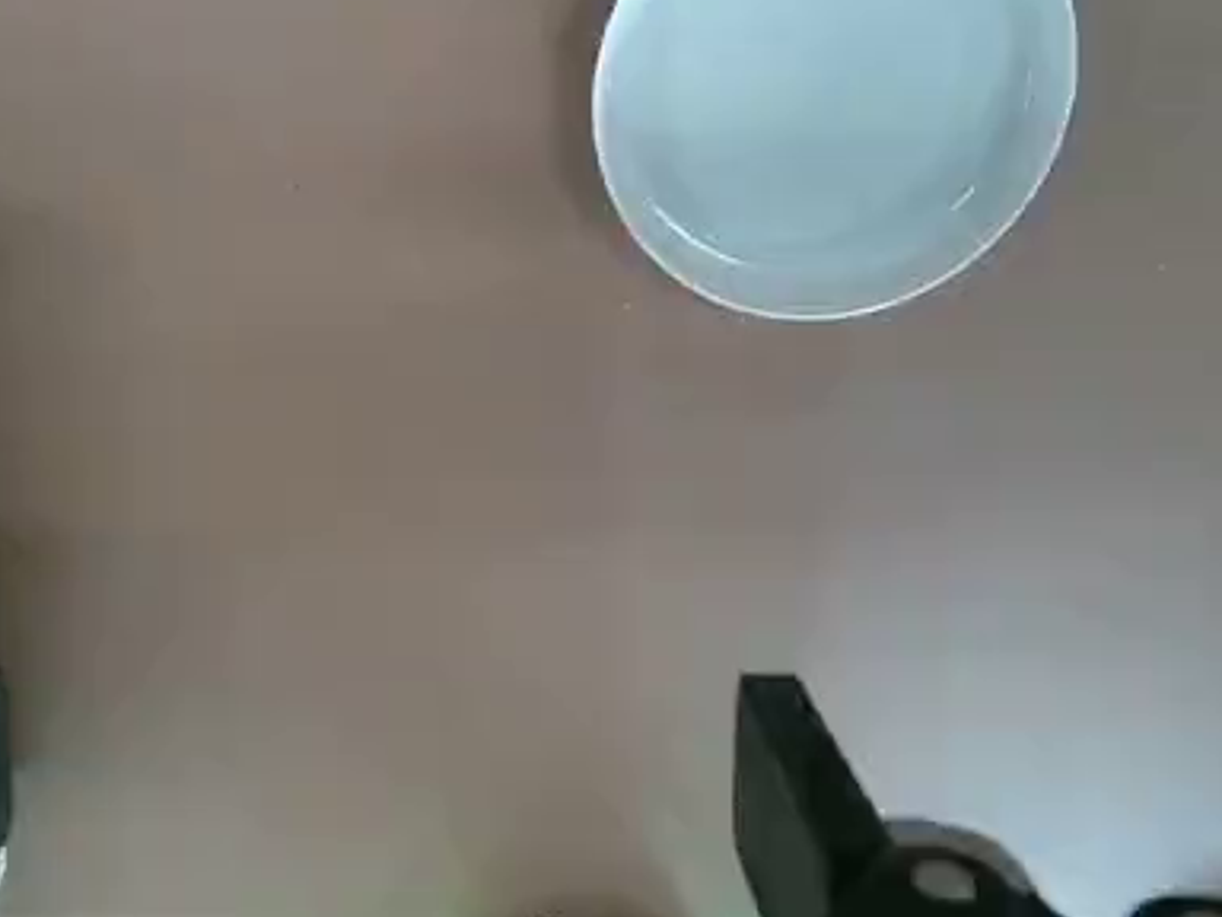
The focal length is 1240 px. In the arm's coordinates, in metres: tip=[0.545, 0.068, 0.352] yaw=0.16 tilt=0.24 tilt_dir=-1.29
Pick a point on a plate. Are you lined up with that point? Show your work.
Plate: at (838, 52)
Going straight down, the gripper lands at: (410, 98)
Error right in the picture ≈ 0.167 m
Error up in the picture ≈ 0.018 m
Picture right, in the arm's axes = (cos(yaw), sin(yaw)) = (cos(0.16), sin(0.16)) = (0.987, 0.159)
Picture up, in the arm's axes = (-sin(yaw), cos(yaw)) = (-0.159, 0.987)
Move = error right * picture right + error up * picture up = 0.167 * (0.987, 0.159) + 0.018 * (-0.159, 0.987) = (0.162, 0.044) m
Target = tip + move = (0.545, 0.068) + (0.162, 0.044) = (0.707, 0.112) m
Distance to move = sqrt(0.162^2 + 0.044^2) = 0.168 m
Lined up (within 0.02 m)? 0.168 >= 0.02, so no
